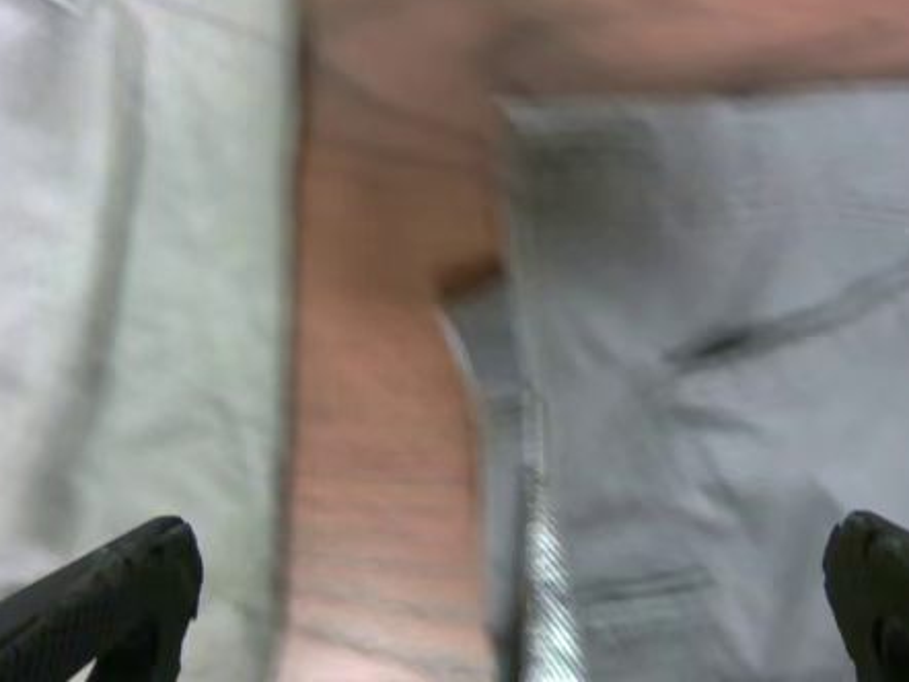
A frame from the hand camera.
For the fingers to line up with the grey fabric at (842, 274), the hand should shift 0.136 metres right.
